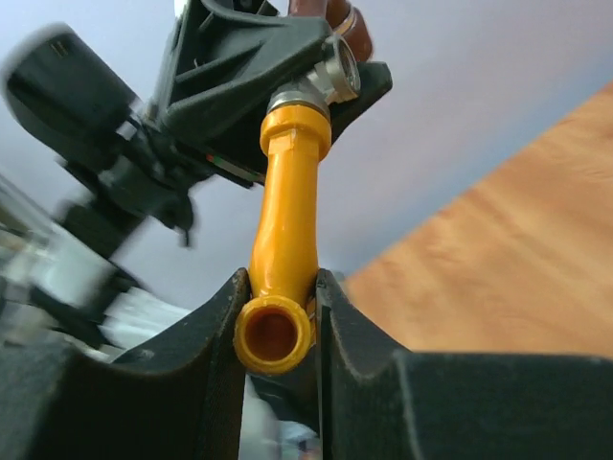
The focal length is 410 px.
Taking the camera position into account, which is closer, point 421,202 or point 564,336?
point 564,336

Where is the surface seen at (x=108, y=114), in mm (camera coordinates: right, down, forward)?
(-123, -72, 253)

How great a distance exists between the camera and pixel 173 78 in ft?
0.61

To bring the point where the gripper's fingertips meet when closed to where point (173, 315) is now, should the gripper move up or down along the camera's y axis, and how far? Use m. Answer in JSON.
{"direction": "down", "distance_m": 0.081}

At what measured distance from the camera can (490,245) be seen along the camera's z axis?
1.784ft

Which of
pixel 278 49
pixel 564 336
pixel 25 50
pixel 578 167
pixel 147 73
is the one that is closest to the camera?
pixel 278 49

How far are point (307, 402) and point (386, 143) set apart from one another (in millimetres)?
422

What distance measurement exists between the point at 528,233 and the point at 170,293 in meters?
0.59

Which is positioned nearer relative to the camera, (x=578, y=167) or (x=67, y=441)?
(x=67, y=441)

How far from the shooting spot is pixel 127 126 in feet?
0.86

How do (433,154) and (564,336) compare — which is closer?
(564,336)

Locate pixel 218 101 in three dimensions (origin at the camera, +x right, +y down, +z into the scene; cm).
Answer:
(-3.6, -5.3, 17.0)

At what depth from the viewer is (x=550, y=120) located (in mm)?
665

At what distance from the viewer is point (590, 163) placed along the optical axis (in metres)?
0.53

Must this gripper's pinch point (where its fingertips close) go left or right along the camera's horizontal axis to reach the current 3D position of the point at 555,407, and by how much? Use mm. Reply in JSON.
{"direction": "right", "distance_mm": 27}

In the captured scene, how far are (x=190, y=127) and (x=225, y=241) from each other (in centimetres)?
54.8

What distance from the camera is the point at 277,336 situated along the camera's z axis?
115 mm

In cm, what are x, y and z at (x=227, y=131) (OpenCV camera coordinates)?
(-3.7, -4.6, 19.4)

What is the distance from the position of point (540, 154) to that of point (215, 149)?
57.2 centimetres

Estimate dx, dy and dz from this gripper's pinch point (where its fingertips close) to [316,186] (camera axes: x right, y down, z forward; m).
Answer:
(0.011, -0.034, -0.007)

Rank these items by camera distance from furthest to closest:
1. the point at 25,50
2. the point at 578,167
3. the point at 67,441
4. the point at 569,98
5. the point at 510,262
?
1. the point at 569,98
2. the point at 578,167
3. the point at 510,262
4. the point at 25,50
5. the point at 67,441

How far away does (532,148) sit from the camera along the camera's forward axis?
63.5 cm

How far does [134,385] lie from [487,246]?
0.56m

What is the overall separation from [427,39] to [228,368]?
0.63 m

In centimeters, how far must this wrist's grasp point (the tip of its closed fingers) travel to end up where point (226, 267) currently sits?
61.1

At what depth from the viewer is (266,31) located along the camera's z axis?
0.18 m

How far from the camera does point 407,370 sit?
36 millimetres
